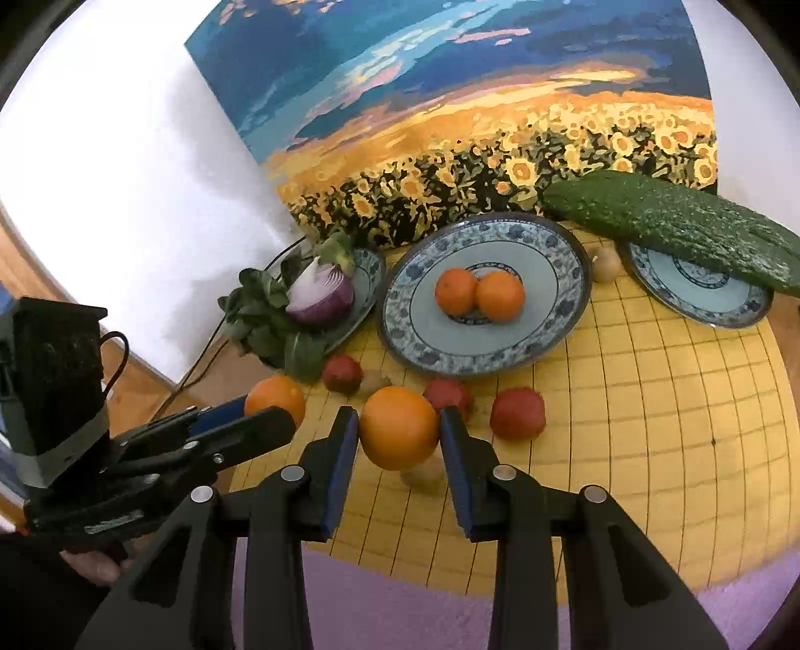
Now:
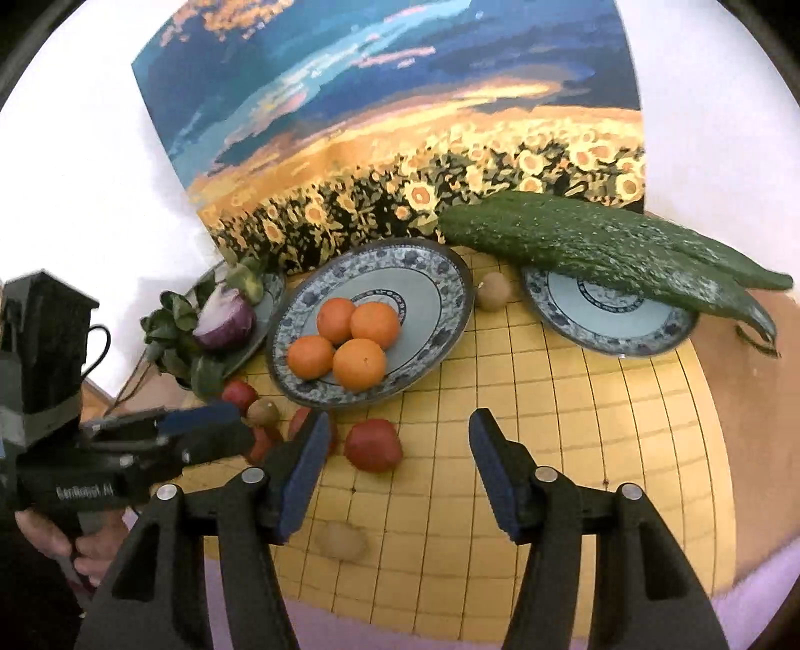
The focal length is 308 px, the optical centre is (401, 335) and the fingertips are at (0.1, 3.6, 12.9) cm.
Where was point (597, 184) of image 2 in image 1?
[678, 167]
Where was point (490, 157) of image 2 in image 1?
[587, 137]
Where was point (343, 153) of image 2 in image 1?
[443, 126]
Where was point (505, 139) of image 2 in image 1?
[600, 120]
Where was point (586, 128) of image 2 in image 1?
[668, 114]
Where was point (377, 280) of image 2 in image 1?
[485, 253]
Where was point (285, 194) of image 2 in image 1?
[378, 168]
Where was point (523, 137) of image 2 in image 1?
[615, 119]
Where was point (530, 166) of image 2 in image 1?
[622, 147]
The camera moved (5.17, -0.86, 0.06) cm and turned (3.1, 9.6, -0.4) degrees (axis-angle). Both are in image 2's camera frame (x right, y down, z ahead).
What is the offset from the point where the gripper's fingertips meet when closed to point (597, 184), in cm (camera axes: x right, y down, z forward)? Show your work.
Same point in image 1: (678, 167)
Lens distortion: too large to triangulate
Depth ≈ 20.6 cm
Right of the camera ≈ 17.3 cm
Down from the camera ≈ -13.3 cm
From the fingertips = (right, down, depth) - fingertips = (17.3, -13.3, 20.6) - (0.1, 3.6, 12.9) = (17.2, -16.9, 7.7) cm
Between the fingers? no
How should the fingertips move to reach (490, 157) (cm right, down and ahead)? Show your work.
Same point in image 1: (587, 137)
Lens distortion: too large to triangulate
Depth ≈ 21.9 cm
Right of the camera ≈ 7.5 cm
Down from the camera ≈ -15.0 cm
From the fingertips = (right, down, depth) - fingertips = (7.5, -15.0, 21.9) - (0.1, 3.6, 12.9) = (7.4, -18.6, 9.0) cm
Between the fingers? no
